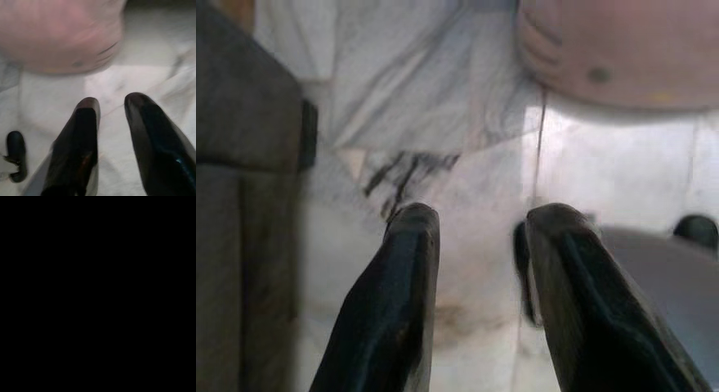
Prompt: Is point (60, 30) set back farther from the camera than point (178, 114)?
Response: no

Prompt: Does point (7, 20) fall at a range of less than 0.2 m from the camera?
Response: no

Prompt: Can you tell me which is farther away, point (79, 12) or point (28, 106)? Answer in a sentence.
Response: Point (28, 106) is further.

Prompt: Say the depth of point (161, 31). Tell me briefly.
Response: Around 0.749 m.

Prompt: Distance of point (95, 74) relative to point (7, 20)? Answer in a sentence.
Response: I get 0.360 m.

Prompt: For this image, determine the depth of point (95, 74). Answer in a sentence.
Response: I'd say 0.652 m.

